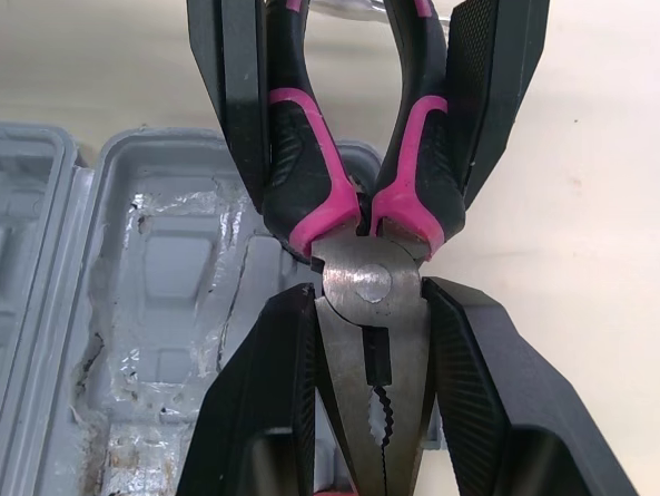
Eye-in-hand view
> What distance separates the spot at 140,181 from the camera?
Roughly 19.5 cm.
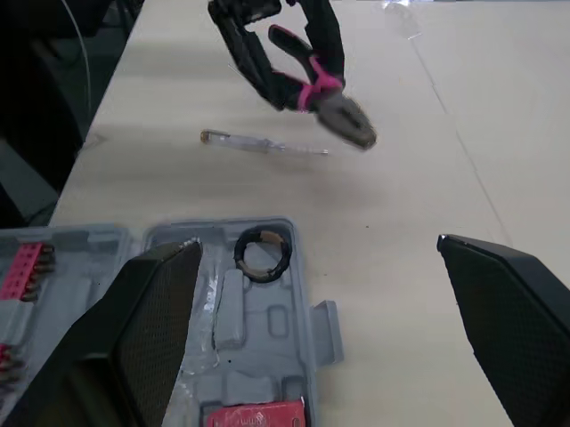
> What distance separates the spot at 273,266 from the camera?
Roughly 28.1 cm.
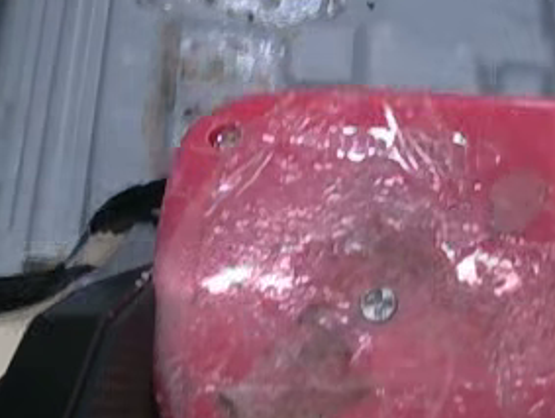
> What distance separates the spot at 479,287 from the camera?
Roughly 9.1 cm.
